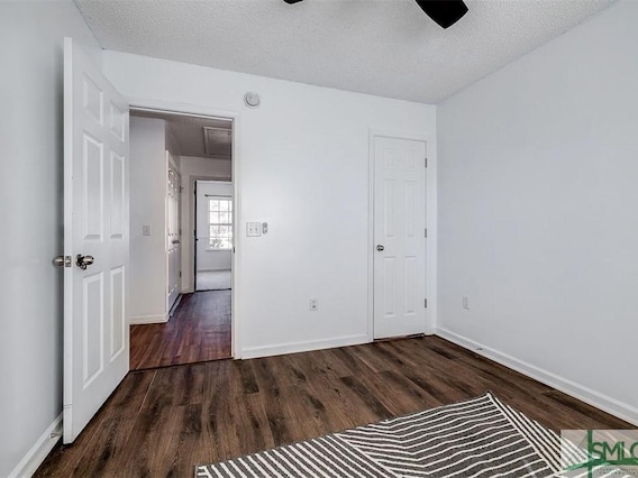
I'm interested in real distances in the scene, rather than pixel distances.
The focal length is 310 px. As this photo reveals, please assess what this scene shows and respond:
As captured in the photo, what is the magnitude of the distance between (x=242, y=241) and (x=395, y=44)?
1922mm

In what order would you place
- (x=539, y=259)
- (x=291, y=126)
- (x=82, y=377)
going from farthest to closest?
(x=291, y=126), (x=539, y=259), (x=82, y=377)

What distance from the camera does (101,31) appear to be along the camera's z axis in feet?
6.95

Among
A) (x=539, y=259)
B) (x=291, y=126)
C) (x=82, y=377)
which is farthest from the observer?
(x=291, y=126)

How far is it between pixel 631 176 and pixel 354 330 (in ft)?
7.47

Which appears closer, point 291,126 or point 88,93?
point 88,93

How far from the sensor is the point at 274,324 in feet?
9.11

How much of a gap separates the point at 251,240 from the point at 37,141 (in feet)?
4.97

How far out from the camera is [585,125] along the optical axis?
6.63 feet

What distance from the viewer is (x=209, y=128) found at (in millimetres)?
4013

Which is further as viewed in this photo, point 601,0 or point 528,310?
point 528,310

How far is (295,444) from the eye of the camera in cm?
156

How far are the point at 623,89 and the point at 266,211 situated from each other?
250cm

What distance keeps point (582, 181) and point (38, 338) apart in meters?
3.21

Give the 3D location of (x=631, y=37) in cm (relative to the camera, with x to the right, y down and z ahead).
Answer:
(177, -114, 179)

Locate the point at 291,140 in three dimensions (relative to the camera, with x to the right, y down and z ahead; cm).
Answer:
(-25, -89, 282)

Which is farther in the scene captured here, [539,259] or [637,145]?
[539,259]

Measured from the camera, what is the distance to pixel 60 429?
1630mm

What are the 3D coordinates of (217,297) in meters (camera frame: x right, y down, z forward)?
(-1.70, 0.99, 5.22)

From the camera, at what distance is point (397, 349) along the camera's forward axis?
2.91m

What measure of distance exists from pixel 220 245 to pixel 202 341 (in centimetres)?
578

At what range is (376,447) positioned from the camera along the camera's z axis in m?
1.55

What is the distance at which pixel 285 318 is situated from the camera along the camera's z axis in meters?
2.81
